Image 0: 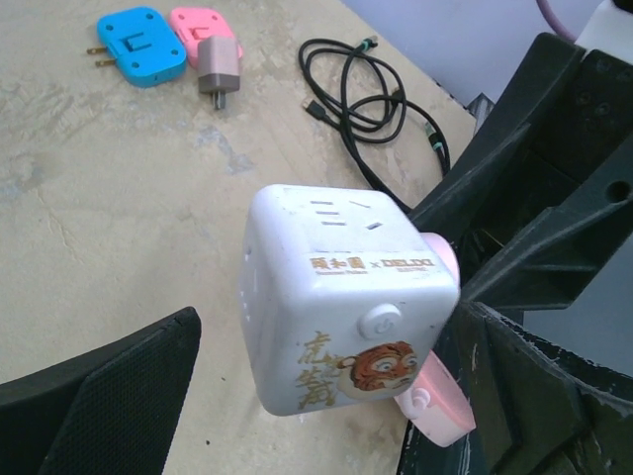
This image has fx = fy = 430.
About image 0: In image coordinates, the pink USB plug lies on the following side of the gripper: left.
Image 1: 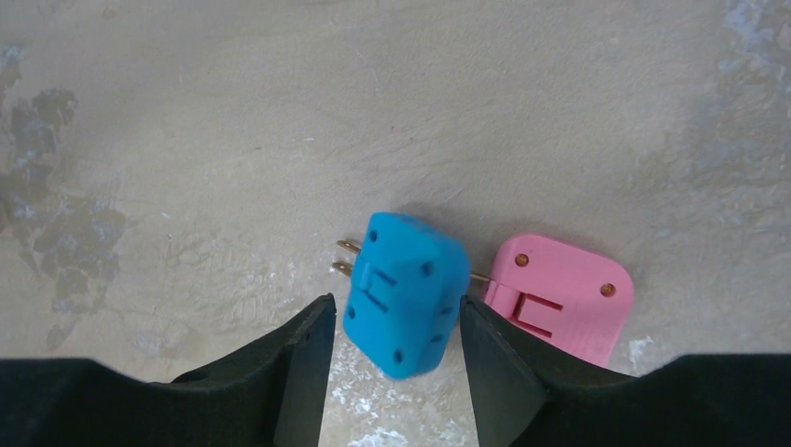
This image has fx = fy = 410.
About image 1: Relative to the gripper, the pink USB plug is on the right.
